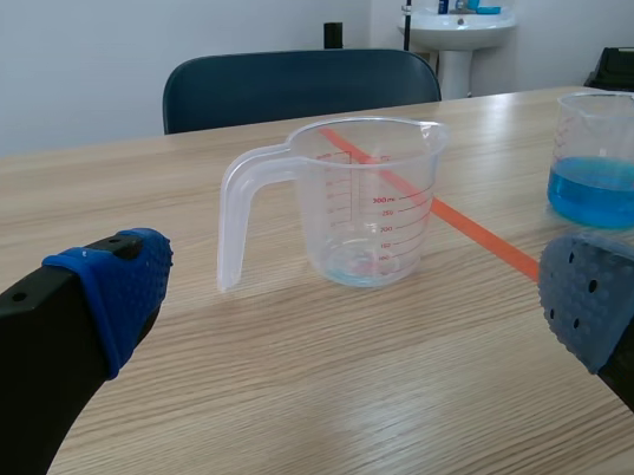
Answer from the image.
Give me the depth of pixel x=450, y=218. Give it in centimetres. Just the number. 37.8
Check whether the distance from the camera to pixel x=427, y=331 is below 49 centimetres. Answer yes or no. Yes
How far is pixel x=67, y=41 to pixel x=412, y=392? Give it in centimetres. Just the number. 120.9
